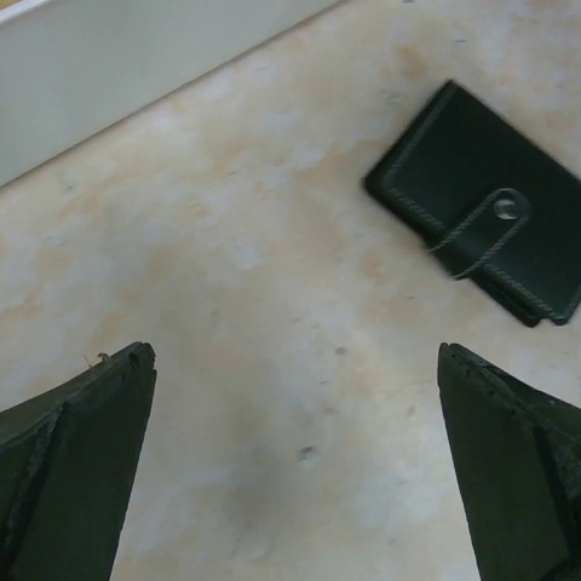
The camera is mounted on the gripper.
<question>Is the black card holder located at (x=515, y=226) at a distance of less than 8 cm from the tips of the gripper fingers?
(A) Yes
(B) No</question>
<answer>B</answer>
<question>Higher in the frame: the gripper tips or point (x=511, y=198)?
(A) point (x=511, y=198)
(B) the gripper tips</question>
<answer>A</answer>
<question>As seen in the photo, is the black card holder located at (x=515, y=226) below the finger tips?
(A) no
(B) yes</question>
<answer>A</answer>
